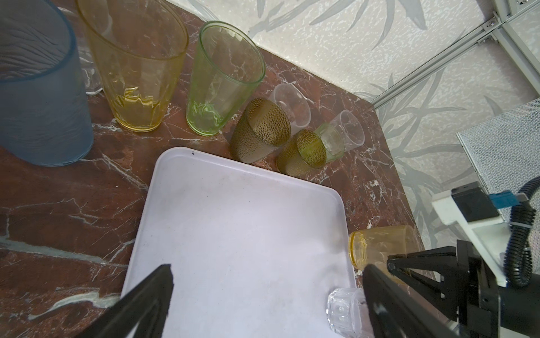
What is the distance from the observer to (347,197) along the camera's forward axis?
479 millimetres

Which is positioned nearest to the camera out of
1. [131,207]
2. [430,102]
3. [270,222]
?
[131,207]

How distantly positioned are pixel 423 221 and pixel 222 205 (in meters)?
0.731

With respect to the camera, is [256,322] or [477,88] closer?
[256,322]

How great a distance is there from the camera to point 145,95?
0.205 m

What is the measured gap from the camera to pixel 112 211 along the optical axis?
222 millimetres

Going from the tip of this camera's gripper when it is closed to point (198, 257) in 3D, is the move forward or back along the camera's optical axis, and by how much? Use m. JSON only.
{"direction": "forward", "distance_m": 0.156}

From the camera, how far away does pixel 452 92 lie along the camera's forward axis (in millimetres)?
630

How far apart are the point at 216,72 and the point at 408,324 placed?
22.6 centimetres

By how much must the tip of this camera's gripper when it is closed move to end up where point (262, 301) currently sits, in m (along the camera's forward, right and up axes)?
(0.182, -0.009, -0.133)

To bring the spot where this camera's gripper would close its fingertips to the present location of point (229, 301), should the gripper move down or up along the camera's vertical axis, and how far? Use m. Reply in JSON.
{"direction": "down", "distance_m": 0.117}

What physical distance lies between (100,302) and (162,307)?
0.576 ft

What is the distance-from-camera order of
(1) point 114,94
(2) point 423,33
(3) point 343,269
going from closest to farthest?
1. (1) point 114,94
2. (3) point 343,269
3. (2) point 423,33

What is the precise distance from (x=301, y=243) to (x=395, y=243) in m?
0.147

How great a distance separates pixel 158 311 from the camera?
0.084m

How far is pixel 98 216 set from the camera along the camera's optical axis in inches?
8.43

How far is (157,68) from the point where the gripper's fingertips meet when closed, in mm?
188

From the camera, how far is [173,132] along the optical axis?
29.5cm

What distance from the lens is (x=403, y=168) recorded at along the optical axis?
73.3 cm

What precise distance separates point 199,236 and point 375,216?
0.468 metres

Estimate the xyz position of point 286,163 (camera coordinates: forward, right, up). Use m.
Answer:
(0.349, 0.033, 0.008)

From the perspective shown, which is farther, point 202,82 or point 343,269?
point 343,269

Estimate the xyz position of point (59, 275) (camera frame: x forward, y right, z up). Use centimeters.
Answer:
(18.4, -20.4, -9.8)

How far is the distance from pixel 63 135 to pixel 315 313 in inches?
15.60

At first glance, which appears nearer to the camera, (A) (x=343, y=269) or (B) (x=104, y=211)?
(B) (x=104, y=211)

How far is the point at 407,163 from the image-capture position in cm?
72.1

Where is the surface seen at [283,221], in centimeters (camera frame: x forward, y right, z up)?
(34.5, 2.7, -9.1)
